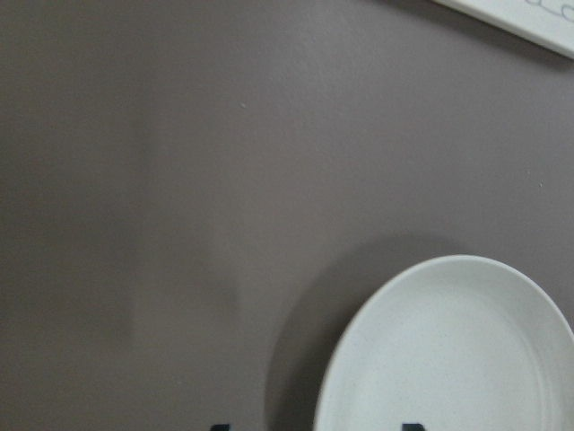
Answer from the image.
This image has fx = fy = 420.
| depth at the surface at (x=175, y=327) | 21.3 cm. |
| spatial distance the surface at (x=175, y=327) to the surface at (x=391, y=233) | 13.8 cm. |
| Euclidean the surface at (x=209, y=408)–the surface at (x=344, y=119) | 17.9 cm. |
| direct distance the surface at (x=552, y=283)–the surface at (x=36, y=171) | 33.5 cm. |
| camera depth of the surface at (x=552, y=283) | 30.1 cm. |
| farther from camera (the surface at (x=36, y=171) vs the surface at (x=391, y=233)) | The surface at (x=391, y=233). |
